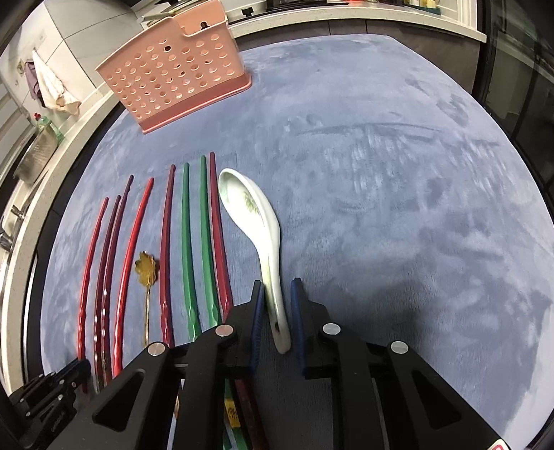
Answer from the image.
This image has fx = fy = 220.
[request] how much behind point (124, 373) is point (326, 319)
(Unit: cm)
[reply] It's 3.5 centimetres farther away.
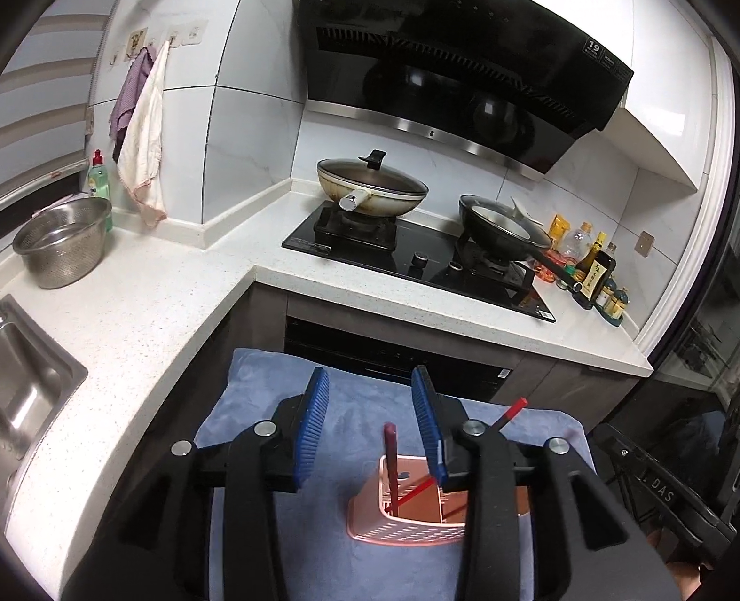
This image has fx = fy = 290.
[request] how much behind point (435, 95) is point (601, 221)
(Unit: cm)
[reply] It's 24.9 centimetres farther away.
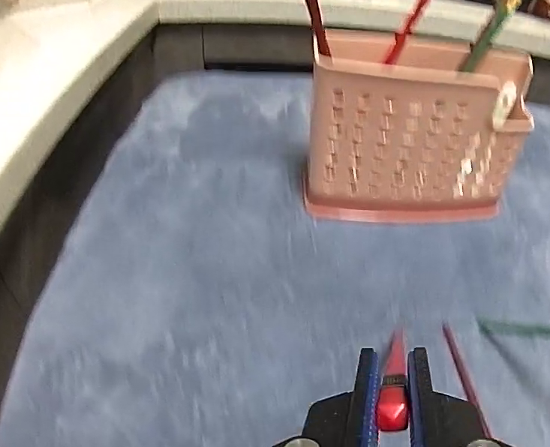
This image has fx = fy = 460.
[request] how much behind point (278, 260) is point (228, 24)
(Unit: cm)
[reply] It's 35.5 centimetres farther away.
